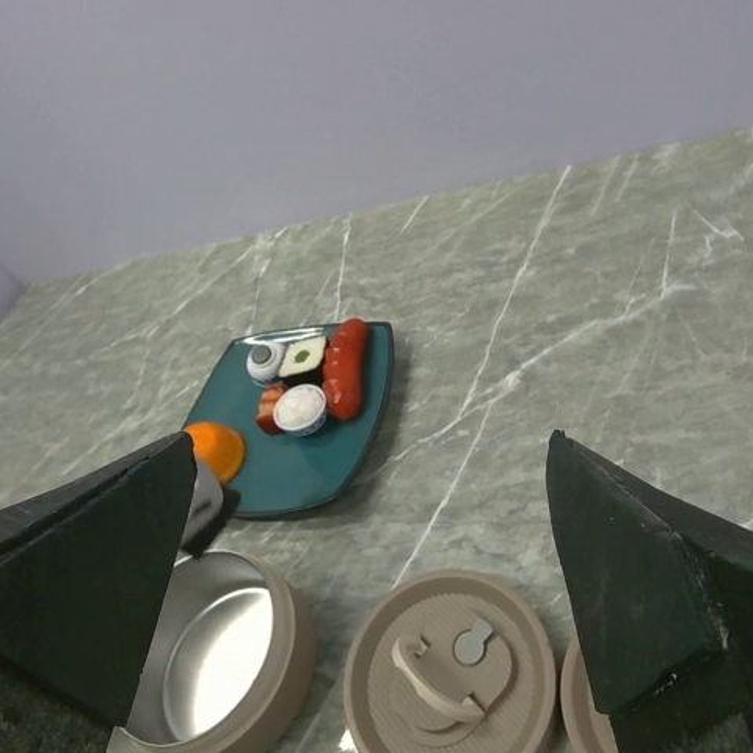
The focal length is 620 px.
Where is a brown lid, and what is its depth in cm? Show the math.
Pixel: (451, 659)
Edge pixels: (349, 662), (554, 662)
Size in pixels = 554 - 349 = 205 px
True size ~ 11.3 cm
Distance from the camera = focal length * true size / size in pixels = 620 * 11.3 / 205 = 34.2 cm
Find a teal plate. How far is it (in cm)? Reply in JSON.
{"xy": [291, 474], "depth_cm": 46.0}
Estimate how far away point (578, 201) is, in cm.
56.6
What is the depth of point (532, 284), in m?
0.516
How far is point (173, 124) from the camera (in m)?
0.674
